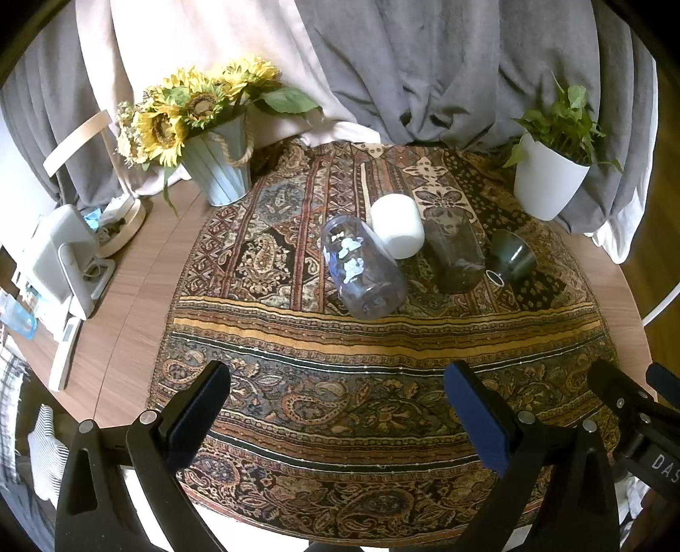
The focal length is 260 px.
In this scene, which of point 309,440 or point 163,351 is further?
point 163,351

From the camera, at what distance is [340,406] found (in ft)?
0.79

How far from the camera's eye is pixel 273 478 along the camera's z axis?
7.87 inches

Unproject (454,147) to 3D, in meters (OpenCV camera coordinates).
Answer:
(0.253, -0.299, 0.461)

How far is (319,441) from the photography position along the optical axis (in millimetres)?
222

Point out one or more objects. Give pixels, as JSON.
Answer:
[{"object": "clear printed cup", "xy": [361, 268]}]

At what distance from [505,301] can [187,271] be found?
0.46 m

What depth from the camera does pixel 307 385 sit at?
0.26 meters

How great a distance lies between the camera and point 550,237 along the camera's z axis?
352mm

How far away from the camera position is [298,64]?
0.34m

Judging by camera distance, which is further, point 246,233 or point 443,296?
point 246,233

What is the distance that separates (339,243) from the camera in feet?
0.92

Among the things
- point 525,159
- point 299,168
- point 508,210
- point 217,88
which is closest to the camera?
point 217,88

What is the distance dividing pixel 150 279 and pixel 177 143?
0.765 feet

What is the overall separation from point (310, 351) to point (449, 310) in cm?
17.1

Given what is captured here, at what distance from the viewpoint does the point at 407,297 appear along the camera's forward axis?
1.006ft

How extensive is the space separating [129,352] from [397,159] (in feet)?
1.96

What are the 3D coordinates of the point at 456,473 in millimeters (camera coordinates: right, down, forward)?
(117, 182, 187)
